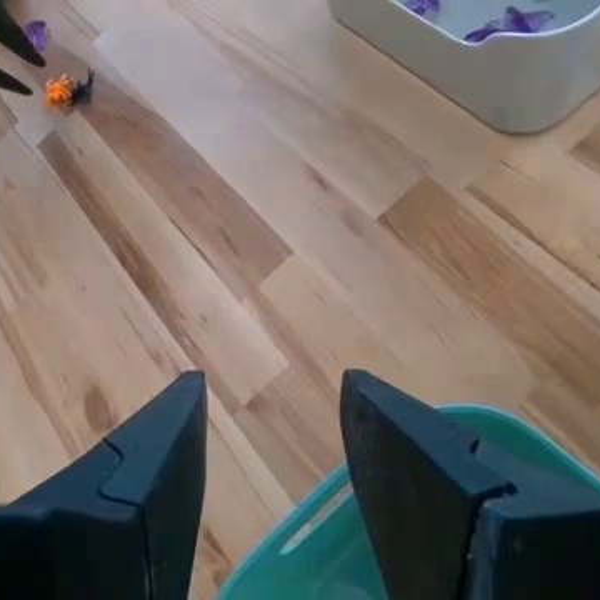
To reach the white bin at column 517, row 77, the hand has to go right.
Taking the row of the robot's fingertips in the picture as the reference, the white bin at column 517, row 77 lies above it.
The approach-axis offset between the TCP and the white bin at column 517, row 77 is 17cm.
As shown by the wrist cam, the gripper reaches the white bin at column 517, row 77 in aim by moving up.
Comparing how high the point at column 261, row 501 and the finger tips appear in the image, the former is lower.
